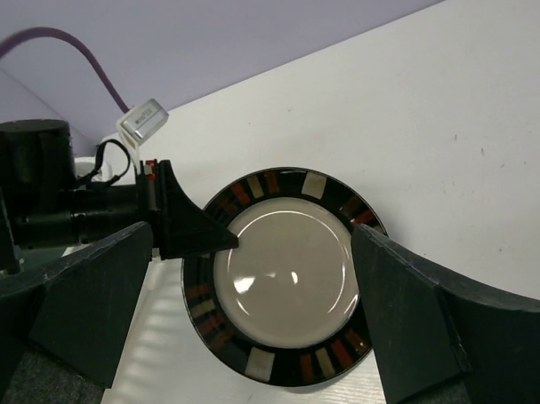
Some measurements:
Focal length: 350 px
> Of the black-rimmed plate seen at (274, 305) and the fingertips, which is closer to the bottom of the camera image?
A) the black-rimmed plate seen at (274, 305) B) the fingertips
A
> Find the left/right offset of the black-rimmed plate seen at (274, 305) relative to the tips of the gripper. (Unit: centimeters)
right by 1.7 cm
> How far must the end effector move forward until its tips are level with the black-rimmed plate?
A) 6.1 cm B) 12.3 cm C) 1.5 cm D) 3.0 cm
A
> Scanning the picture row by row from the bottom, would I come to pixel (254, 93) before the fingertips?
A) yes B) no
B
